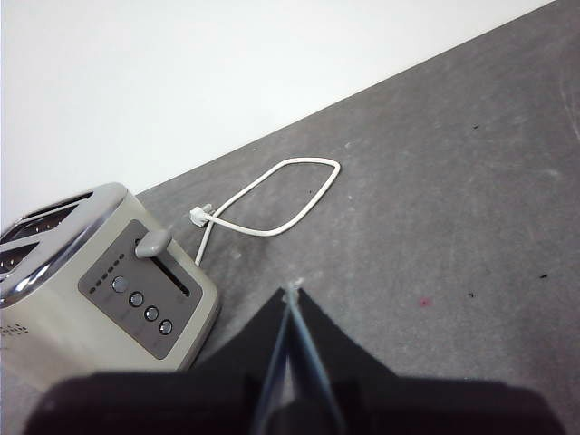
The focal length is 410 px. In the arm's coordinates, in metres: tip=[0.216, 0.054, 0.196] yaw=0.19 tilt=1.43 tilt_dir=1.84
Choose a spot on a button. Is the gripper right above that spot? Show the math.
Button: at (166, 326)
Spot straight below the gripper: below the picture
Offset right in the picture ≈ -0.197 m
Offset up in the picture ≈ 0.174 m
Picture right, in the arm's axes = (cos(yaw), sin(yaw)) = (cos(0.19), sin(0.19)) = (0.982, 0.189)
Picture up, in the arm's axes = (-sin(yaw), cos(yaw)) = (-0.189, 0.982)
Move = offset right * picture right + offset up * picture up = -0.197 * (0.982, 0.189) + 0.174 * (-0.189, 0.982) = (-0.226, 0.134) m
Goal = tip + move = (0.216, 0.054) + (-0.226, 0.134) = (-0.010, 0.188) m
Length of the move = sqrt((-0.226)^2 + 0.134^2) = 0.263 m
Lined up (within 0.02 m)? 0.263 >= 0.02, so no
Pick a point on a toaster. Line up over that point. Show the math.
Toaster: at (97, 299)
Spot straight below the gripper: below the picture
Offset right in the picture ≈ -0.206 m
Offset up in the picture ≈ 0.150 m
Picture right, in the arm's axes = (cos(yaw), sin(yaw)) = (cos(0.19), sin(0.19)) = (0.982, 0.189)
Picture up, in the arm's axes = (-sin(yaw), cos(yaw)) = (-0.189, 0.982)
Move = offset right * picture right + offset up * picture up = -0.206 * (0.982, 0.189) + 0.150 * (-0.189, 0.982) = (-0.231, 0.108) m
Goal = tip + move = (0.216, 0.054) + (-0.231, 0.108) = (-0.015, 0.162) m
Length of the move = sqrt((-0.231)^2 + 0.108^2) = 0.255 m
Lined up before the move (within 0.02 m)? 0.255 >= 0.02, so no
